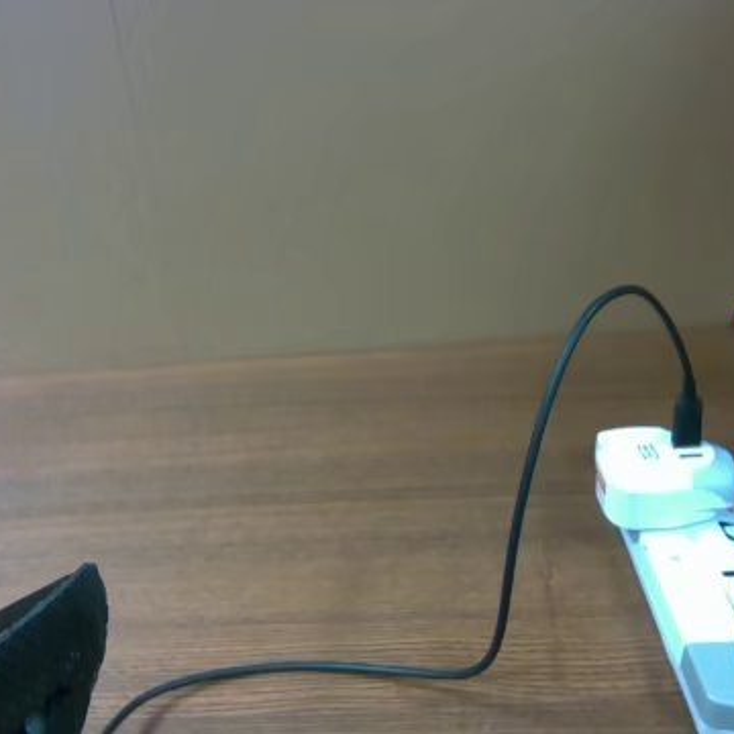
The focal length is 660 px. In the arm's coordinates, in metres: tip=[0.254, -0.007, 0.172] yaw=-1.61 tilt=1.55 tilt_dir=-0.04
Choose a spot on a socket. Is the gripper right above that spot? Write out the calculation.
Socket: at (700, 561)
Where the gripper would land: below the image
Error right in the image ≈ 0.120 m
Error up in the image ≈ 0.177 m
Image right, in the arm's axes = (cos(yaw), sin(yaw)) = (cos(-1.61), sin(-1.61)) = (-0.039, -0.999)
Image up, in the arm's axes = (-sin(yaw), cos(yaw)) = (0.999, -0.039)
Move = error right × image right + error up × image up = 0.120 × (-0.039, -0.999) + 0.177 × (0.999, -0.039) = (0.172, -0.127) m
Goal = tip + move = (0.254, -0.007) + (0.172, -0.127) = (0.426, -0.134) m
Length of the move = √(0.172² + (-0.127)²) = 0.214 m
Lined up (within 0.02 m)? 0.214 ≥ 0.02, so no
